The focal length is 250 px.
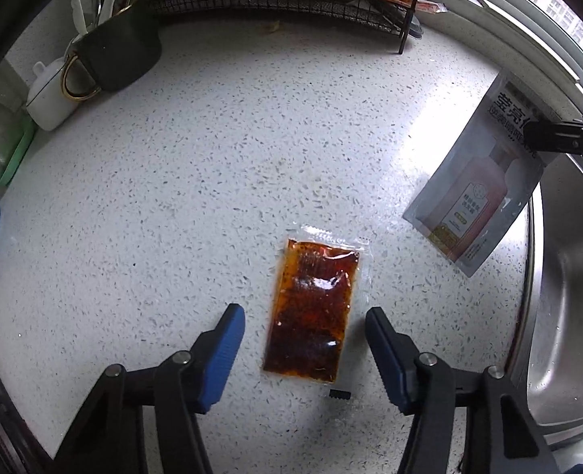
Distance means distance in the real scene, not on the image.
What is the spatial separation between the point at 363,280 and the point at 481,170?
86mm

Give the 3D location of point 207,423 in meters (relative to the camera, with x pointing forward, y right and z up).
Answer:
(0.103, -0.048, -0.102)

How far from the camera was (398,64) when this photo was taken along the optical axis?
7.09 inches

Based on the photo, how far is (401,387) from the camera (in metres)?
0.062

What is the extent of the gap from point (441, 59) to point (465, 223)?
0.736ft

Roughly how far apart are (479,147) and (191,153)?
17.0 centimetres

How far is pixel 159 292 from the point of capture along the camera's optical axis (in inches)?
4.95

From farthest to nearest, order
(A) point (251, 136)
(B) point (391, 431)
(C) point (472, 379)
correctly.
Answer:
1. (A) point (251, 136)
2. (B) point (391, 431)
3. (C) point (472, 379)

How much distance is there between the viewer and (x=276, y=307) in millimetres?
121

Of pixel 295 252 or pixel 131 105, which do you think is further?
pixel 131 105

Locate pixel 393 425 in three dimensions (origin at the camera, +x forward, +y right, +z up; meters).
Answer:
(0.099, 0.055, -0.103)

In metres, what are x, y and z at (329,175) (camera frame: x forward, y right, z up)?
(0.141, 0.022, 0.036)

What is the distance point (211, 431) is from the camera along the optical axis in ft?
0.333

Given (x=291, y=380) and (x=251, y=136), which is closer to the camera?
(x=291, y=380)

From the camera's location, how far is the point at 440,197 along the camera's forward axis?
119 millimetres

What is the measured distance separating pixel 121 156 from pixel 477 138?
9.34 inches

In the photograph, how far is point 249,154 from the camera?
0.484ft

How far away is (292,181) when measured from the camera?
0.140 m

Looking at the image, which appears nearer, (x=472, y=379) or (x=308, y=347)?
(x=472, y=379)

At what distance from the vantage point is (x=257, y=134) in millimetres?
153

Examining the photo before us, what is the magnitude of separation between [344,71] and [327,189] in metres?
0.122

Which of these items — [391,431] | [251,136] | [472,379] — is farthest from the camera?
[251,136]

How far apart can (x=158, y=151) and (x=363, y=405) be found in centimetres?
20.8
